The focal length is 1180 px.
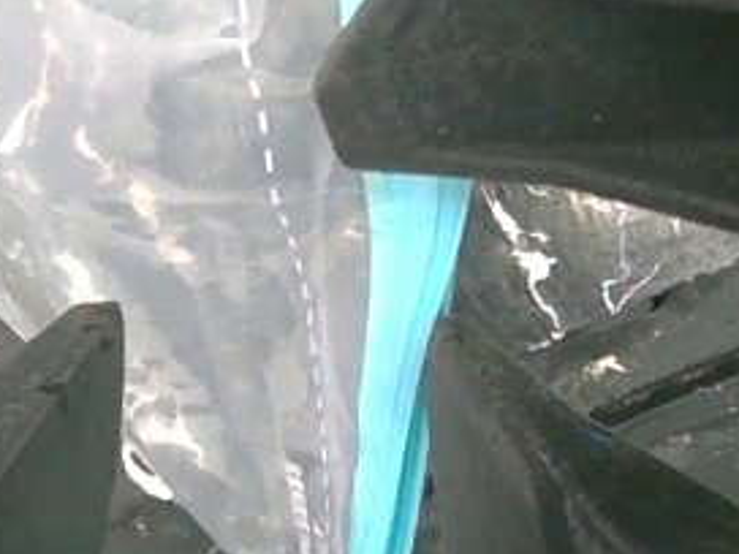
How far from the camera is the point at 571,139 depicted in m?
0.12

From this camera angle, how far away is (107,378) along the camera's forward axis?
142 mm

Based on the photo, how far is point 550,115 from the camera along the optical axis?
11.8 centimetres

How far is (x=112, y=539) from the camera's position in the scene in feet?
1.29

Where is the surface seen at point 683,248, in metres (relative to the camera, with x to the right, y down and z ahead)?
(0.089, -0.009, 0.343)

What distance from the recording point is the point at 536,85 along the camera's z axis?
0.12 m

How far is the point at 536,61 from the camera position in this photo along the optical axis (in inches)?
4.50

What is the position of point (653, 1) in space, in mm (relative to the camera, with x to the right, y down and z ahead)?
(24, -23, 99)

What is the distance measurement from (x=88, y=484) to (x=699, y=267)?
0.25 meters

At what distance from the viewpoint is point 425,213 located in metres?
0.15

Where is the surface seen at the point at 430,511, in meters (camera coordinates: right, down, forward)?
(0.018, 0.073, 0.376)

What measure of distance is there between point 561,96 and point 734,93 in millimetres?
17

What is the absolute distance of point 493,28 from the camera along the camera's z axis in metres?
0.11

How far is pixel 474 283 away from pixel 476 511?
23.7cm

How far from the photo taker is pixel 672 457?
0.36 metres
